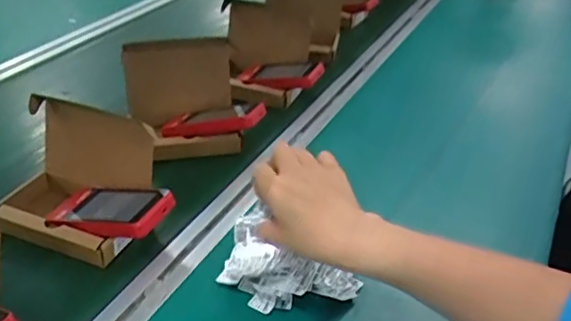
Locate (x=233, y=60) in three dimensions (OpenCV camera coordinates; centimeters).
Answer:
(-8.7, -16.7, 98.3)

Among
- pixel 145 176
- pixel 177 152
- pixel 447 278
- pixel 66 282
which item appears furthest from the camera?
pixel 177 152

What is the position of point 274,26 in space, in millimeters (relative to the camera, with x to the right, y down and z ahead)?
(-19, -229, 1007)

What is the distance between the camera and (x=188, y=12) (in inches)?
47.55

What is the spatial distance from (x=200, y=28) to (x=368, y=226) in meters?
0.87

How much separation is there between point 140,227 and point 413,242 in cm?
25.5

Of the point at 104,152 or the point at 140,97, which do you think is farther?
the point at 140,97

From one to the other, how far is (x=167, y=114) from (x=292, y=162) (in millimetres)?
352

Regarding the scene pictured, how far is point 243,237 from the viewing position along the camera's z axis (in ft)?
1.86

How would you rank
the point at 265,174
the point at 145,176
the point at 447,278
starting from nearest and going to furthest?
the point at 447,278
the point at 265,174
the point at 145,176

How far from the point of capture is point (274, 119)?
893 millimetres

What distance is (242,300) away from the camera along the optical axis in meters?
0.54

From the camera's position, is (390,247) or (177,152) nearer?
(390,247)

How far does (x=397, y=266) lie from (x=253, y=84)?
19.69 inches

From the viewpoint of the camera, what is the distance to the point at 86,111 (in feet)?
1.98

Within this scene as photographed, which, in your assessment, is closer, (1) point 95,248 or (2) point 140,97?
(1) point 95,248

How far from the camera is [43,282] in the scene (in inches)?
21.65

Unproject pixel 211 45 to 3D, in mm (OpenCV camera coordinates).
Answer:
(-98, -152, 785)

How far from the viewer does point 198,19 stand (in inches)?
47.34

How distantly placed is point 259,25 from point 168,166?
0.36m

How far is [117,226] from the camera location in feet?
1.82

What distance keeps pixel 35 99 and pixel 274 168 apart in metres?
0.28

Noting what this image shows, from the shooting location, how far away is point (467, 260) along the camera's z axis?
44.1 centimetres
